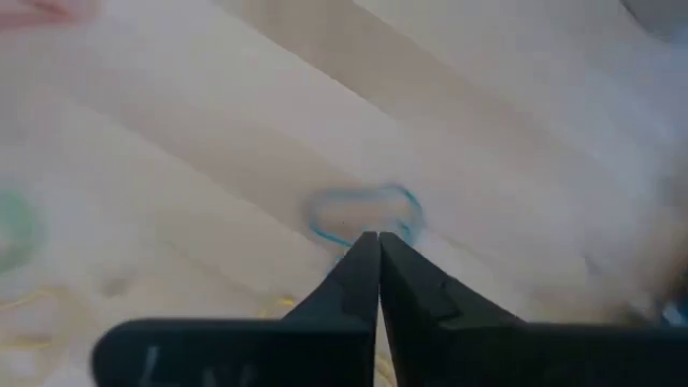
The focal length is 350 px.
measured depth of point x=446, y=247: 8.8 in
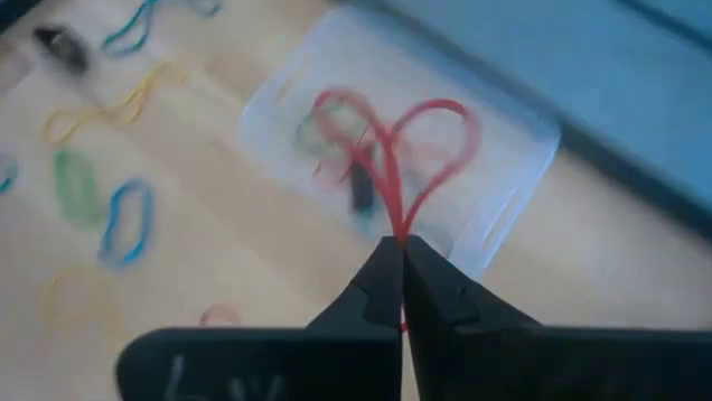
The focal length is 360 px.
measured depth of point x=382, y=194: 12.6 in
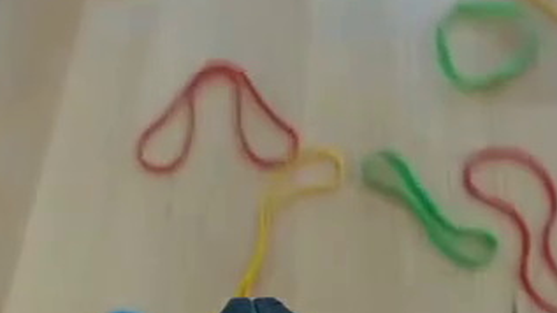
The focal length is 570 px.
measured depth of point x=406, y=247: 11.2 in
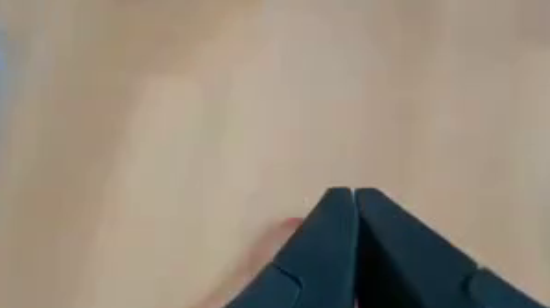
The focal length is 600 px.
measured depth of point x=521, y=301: 2.6 in
